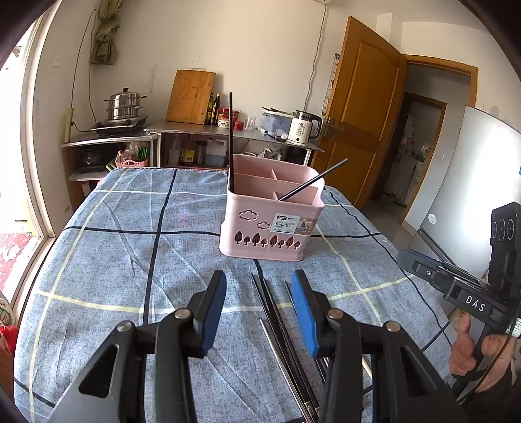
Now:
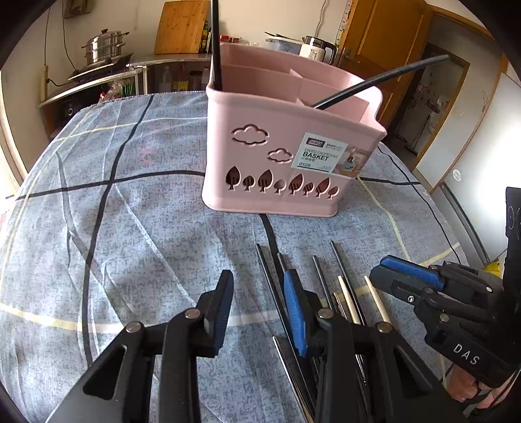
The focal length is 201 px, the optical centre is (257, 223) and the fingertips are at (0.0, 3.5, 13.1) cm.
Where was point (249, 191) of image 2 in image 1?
[247, 245]
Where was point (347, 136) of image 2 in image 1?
[299, 213]
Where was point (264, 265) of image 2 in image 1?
[255, 284]
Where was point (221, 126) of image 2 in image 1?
[234, 211]
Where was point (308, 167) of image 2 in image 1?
[279, 231]
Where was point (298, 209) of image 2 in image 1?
[276, 256]
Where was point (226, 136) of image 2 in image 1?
[236, 216]
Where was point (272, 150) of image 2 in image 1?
[259, 222]
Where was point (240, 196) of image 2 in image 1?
[242, 248]
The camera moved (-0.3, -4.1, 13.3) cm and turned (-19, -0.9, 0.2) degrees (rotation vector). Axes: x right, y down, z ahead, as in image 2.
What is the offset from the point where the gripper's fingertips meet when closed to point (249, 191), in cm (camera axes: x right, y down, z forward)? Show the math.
Same point in image 1: (247, 245)
Lens distortion: small
Corrected for the turn = (247, 245) rotated by (19, 0.9, -0.2) degrees = (250, 178)
Shift in y = 178 − 191 = -13 px
Pixels from centre = 178 − 223 = -45 px
Depth = (focal length × move down − pixels from centre × move ahead) / shift = (201 × (-4.1) − (-45) × 13.3) / (-13) = (-824.1 − (-598.5)) / (-13) = -225.6 / (-13) = 17.4 cm
Right of the camera = (x − centre x) × depth / focal length = (249 − 257) × 17.4 / 201 = -0.7 cm
Down from the camera = (y − centre y) × depth / focal length = (191 − 223) × 17.4 / 201 = -2.8 cm
Offset = (right, down, depth) − fingertips = (-0.7, -2.8, 17.4) − (0.0, 3.5, 13.1) = (-0.7, -6.3, 4.3) cm
Would closing now pinch that exact spot? no
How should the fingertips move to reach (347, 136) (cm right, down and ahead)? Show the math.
Same point in image 1: (299, 213)
Lens distortion: too large to triangulate
Depth ≈ 13.0 cm
Right of the camera ≈ 6.8 cm
Down from the camera ≈ -6.6 cm
Offset = (right, down, depth) − fingertips = (6.8, -6.6, 13.0) − (0.0, 3.5, 13.1) = (6.8, -10.1, -0.1) cm
Would closing now pinch that exact spot? no
